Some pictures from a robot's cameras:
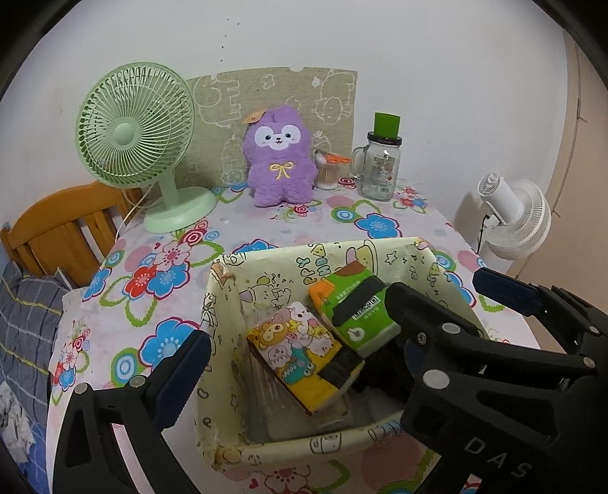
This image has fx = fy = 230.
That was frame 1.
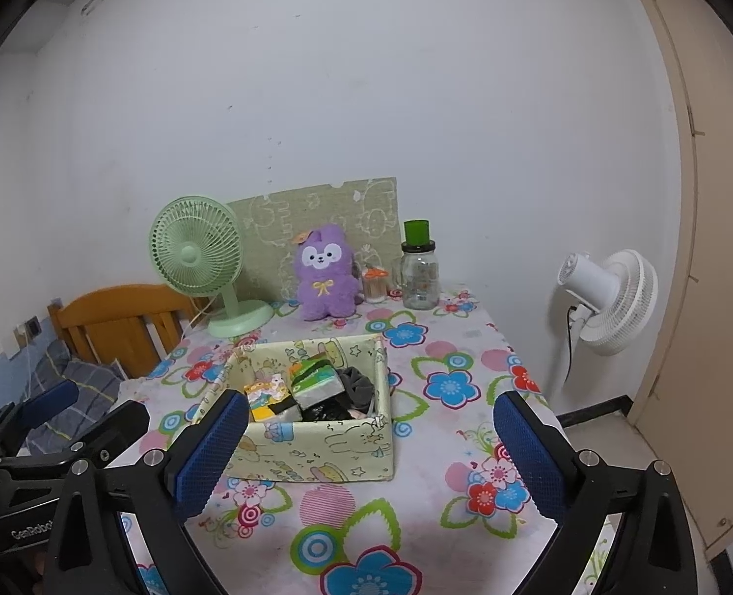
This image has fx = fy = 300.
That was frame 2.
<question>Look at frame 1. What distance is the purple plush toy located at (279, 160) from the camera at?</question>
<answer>about 404 millimetres</answer>
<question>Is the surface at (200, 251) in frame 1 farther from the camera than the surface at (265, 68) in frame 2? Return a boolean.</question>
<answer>false</answer>
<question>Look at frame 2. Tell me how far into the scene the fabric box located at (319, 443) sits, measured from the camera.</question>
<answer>about 242 millimetres</answer>
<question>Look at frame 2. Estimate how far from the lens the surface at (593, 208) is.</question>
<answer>about 669 millimetres</answer>
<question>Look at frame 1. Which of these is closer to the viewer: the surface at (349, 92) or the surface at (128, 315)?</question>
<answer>the surface at (128, 315)</answer>
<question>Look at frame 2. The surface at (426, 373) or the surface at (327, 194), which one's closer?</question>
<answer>the surface at (426, 373)</answer>
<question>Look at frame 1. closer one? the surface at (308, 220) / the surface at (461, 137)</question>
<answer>the surface at (308, 220)</answer>
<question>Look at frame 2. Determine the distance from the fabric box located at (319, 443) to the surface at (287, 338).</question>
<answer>about 374 millimetres</answer>
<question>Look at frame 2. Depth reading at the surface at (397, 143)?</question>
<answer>about 643 millimetres</answer>
